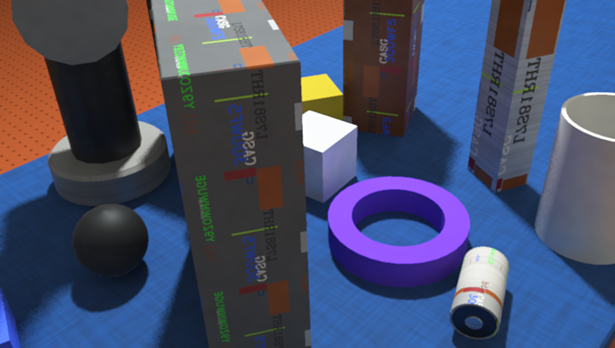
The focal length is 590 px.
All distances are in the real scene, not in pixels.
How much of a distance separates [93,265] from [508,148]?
0.359m

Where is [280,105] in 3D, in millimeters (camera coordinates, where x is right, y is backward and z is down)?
(-13, -284, -33)

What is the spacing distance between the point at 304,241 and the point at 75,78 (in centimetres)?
28.0

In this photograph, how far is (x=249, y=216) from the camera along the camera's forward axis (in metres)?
0.315

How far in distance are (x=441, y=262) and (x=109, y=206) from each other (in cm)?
25.7

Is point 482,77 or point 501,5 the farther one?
point 482,77

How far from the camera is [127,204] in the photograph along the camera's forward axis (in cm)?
55.2

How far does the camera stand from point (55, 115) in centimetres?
204.7

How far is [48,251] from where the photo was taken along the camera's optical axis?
49.9cm

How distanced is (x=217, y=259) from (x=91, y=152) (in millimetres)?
269

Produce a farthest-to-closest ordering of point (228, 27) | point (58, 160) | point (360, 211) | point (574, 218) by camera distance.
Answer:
1. point (58, 160)
2. point (360, 211)
3. point (574, 218)
4. point (228, 27)

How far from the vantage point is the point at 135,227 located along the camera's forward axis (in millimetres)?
452

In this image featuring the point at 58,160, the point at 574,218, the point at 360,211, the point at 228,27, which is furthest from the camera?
the point at 58,160

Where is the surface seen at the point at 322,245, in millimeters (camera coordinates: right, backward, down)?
(12, -496, 60)

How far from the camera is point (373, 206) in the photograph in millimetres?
524

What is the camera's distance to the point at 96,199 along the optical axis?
0.539 meters

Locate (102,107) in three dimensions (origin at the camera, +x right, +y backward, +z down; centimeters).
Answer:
(-17.9, -51.8, -5.8)

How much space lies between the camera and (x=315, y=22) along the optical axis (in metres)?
2.748

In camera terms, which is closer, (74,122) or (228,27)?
(228,27)

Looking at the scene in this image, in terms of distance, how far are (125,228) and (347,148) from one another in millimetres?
212

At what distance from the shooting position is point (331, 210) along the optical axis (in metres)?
0.495

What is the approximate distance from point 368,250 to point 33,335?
25.0cm

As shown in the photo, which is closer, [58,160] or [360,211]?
[360,211]
